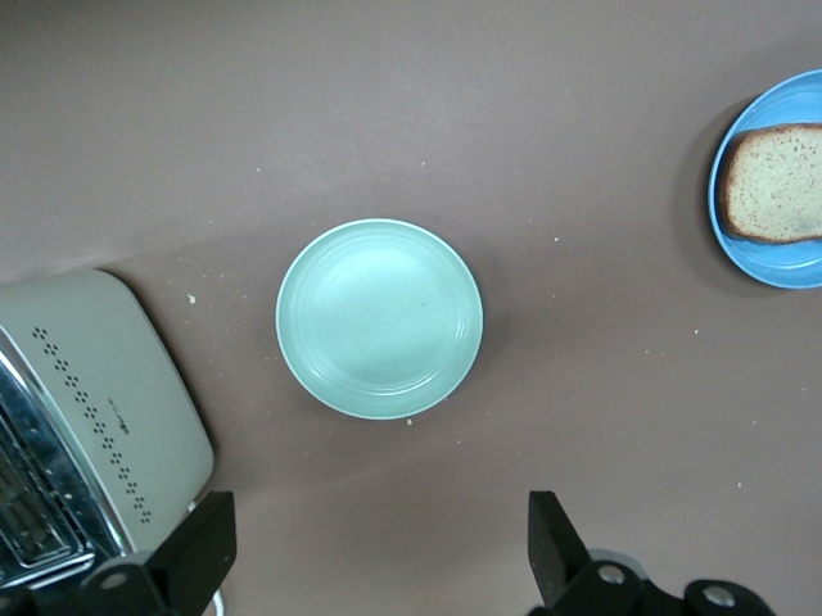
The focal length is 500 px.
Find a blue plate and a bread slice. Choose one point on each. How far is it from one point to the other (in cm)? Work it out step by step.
Blue plate: pixel (380, 307), depth ≈ 49.2 cm
Bread slice: pixel (768, 191), depth ≈ 45.4 cm
Difference in the image plane ≈ 37.5 cm
Depth difference = 49.2 - 45.4 = 3.8 cm
Straight-line distance = √(difference in the image plane² + depth difference²) = √(37.5² + 3.8²) = 37.7 cm
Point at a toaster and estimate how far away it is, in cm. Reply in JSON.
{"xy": [107, 456], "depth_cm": 36.2}
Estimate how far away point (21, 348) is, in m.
0.328
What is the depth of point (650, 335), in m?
0.512
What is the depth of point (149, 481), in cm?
39.7
